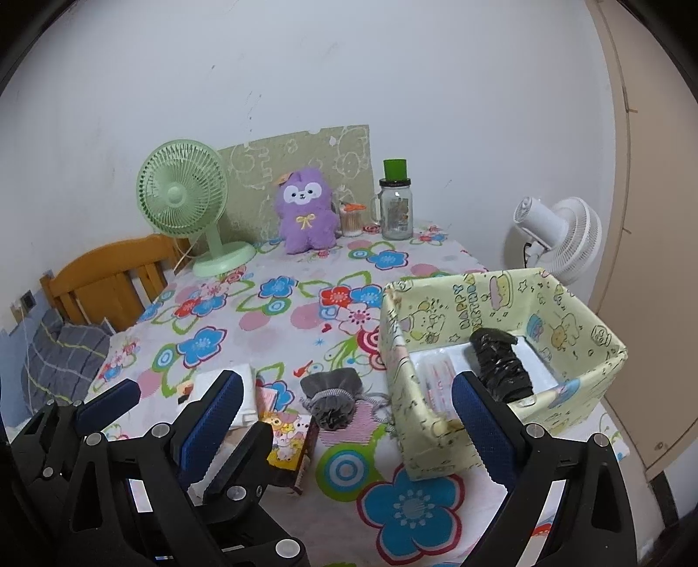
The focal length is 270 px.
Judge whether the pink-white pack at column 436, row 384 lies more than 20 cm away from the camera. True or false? true
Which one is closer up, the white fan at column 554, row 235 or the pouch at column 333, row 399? the pouch
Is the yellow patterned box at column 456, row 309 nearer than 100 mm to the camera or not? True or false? false
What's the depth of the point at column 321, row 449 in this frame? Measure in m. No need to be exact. about 0.22 m
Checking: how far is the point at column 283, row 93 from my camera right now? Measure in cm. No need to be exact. about 52 cm
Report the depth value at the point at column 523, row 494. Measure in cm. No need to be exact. about 4 cm
